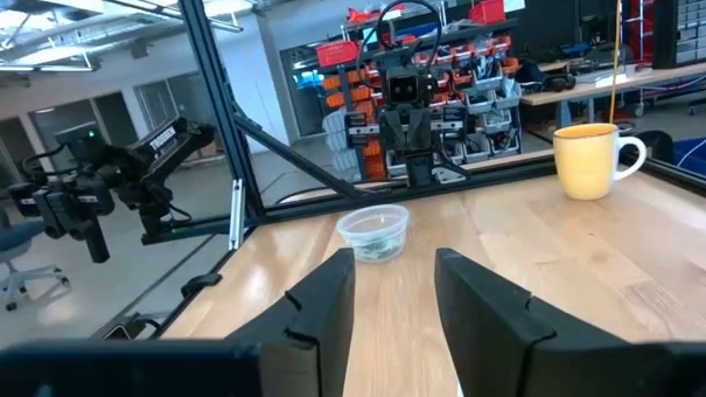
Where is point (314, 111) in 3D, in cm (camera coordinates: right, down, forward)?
(-55.1, -124.3, 541.6)

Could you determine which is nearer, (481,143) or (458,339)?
(458,339)

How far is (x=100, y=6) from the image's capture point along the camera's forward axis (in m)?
4.125

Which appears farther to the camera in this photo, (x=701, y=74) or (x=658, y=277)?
(x=701, y=74)

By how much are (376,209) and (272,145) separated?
0.277m

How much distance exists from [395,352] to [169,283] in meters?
2.839

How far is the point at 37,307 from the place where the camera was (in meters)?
2.889

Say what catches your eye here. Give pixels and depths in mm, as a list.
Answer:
- mug (594, 161): 534 mm

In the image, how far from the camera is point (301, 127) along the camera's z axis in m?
5.494

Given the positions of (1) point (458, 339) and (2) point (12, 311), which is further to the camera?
(2) point (12, 311)

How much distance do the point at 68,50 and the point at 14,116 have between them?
47.33 inches

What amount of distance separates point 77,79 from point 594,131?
6.164m

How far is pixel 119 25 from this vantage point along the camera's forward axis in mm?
4759

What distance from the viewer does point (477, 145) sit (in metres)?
2.294

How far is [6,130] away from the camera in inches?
196.81

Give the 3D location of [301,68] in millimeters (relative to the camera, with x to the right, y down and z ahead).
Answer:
(-715, -1810, 5260)

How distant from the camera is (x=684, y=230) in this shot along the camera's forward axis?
433 mm

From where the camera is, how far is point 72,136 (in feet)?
1.994
